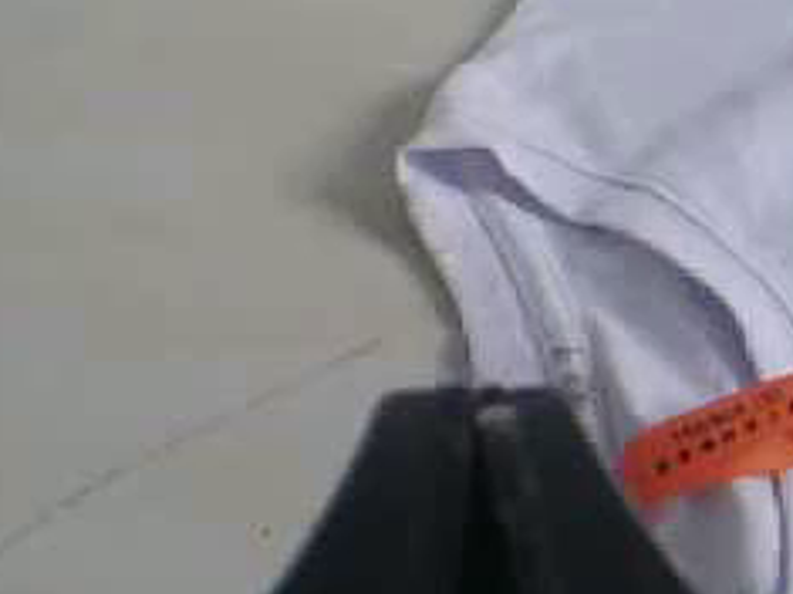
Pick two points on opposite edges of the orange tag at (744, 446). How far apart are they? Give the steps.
True size ≈ 1.7 cm
Edges: (725, 395), (756, 477)
Size in the image = √((756 − 725)² + (477 − 395)²) = 88 px
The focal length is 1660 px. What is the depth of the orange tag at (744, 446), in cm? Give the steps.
Depth = focal length × true size / size in the image = 1660 × 1.7 / 88 = 32.1 cm
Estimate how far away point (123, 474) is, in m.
0.33
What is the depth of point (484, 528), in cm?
9.5
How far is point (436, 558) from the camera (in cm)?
9.1
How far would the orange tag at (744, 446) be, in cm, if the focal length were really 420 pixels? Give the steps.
Depth = focal length × true size / size in the image = 420 × 1.7 / 88 = 8.1 cm
